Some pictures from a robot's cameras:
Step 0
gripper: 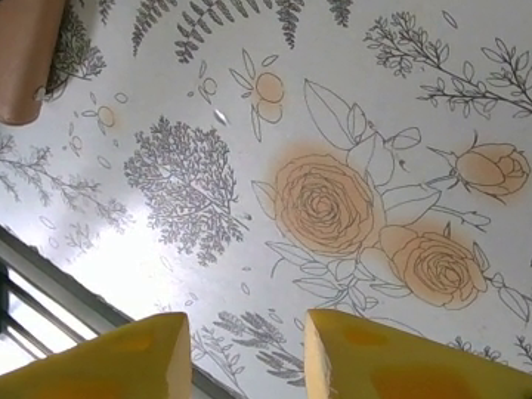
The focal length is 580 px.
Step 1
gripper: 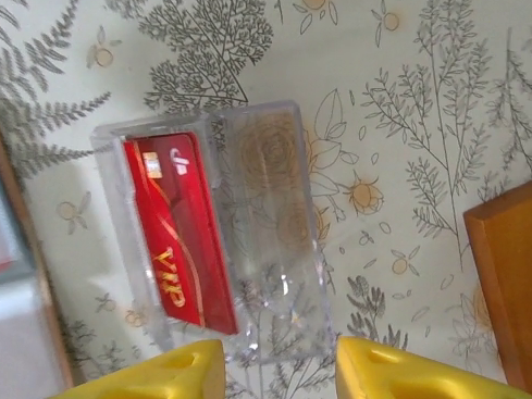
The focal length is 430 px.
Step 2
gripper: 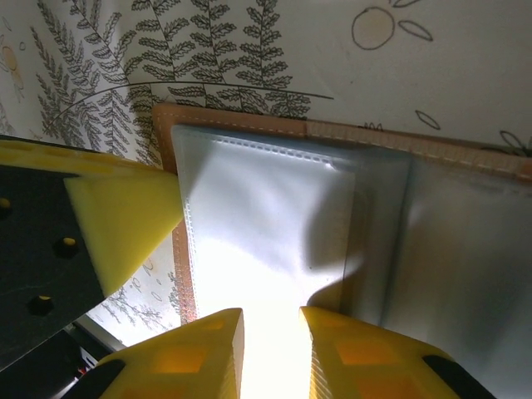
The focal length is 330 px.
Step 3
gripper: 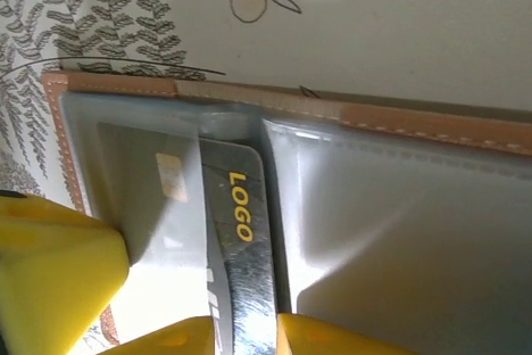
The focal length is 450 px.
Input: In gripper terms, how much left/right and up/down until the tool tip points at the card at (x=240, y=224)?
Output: Go 0.1cm to the left and 2.1cm up.
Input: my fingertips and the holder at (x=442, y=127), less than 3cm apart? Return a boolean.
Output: false
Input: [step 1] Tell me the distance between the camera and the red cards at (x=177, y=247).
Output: Depth: 18.0cm.
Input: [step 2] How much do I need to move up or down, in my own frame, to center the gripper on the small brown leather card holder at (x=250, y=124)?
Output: Go 5.2cm up.
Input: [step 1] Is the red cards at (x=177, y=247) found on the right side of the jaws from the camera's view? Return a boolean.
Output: false
